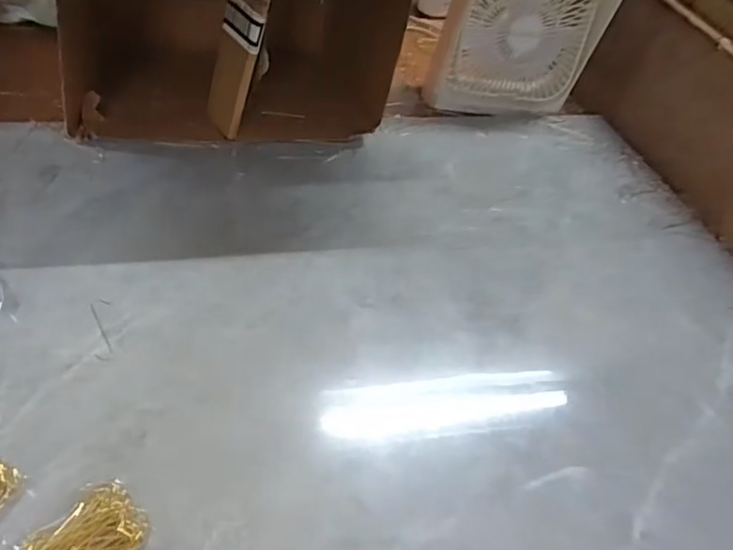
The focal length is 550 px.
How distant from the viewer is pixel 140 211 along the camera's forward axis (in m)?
0.529

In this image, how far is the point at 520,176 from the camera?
0.706 m

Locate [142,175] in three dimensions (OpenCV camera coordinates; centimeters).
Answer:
(-24.4, -10.8, 56.3)

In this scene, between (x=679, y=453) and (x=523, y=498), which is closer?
(x=523, y=498)

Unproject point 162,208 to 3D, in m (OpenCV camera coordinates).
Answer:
(-0.211, -0.068, 0.539)

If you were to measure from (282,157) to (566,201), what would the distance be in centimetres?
32.9

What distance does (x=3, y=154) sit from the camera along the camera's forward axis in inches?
21.03

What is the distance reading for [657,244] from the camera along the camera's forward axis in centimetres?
68.4

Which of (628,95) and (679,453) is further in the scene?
(628,95)

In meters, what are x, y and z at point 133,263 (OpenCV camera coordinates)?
(-0.220, -0.011, 0.487)

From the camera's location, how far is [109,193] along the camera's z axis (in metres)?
0.535

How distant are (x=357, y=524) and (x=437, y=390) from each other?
135 millimetres

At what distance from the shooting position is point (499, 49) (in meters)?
0.796

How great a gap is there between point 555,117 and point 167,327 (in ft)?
2.086

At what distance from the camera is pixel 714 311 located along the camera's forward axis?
2.053 feet

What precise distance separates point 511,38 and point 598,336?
1.425ft

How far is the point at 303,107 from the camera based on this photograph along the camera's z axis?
69.0 centimetres

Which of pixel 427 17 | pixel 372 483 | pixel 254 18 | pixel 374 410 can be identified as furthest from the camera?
pixel 427 17

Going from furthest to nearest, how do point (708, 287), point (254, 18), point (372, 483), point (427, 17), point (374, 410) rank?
1. point (427, 17)
2. point (708, 287)
3. point (254, 18)
4. point (374, 410)
5. point (372, 483)

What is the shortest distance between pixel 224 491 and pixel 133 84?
1.846 feet

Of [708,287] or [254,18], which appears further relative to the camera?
[708,287]

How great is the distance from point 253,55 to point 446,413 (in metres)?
0.405

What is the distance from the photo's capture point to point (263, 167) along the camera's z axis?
61.6 cm
